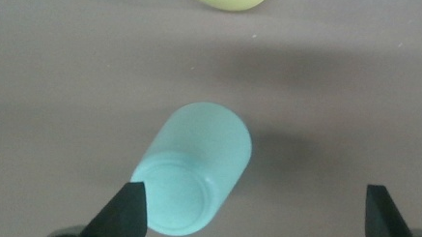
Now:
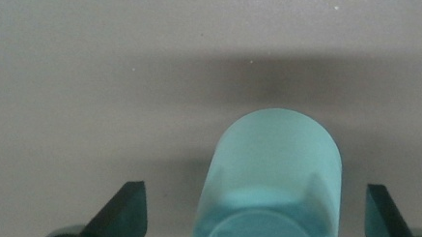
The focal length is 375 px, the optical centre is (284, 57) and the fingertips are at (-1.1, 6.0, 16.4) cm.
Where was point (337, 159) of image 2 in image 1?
[247, 142]
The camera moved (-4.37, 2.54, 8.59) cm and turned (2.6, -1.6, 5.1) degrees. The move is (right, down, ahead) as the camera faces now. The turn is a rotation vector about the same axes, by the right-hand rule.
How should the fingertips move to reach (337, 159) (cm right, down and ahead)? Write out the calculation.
In image 1: (247, 142)
Lens distortion: small
With the camera's turn undone = (247, 142) rotated by (-2.6, 1.6, -5.1) degrees = (266, 162)
Parallax in x = 266 − 337 = -71 px
Pixels from centre = 266 − 284 = -18 px
Depth = (focal length × move right − pixels from centre × move ahead) ÷ parallax = (375 × (-4.37) − (-18) × 8.59) ÷ (-71) = (-1638.75 − (-154.62)) ÷ (-71) = -1484.13 ÷ (-71) = 20.9 cm
Right of the camera = (x − centre x) × depth ÷ focal length = (337 − 284) × 20.9 ÷ 375 = 3.0 cm
Down from the camera = (y − centre y) × depth ÷ focal length = (159 − 57) × 20.9 ÷ 375 = 5.7 cm
Offset = (right, down, depth) − fingertips = (3.0, 5.7, 20.9) − (-1.1, 6.0, 16.4) = (4.1, -0.3, 4.5) cm
Between the fingers? no
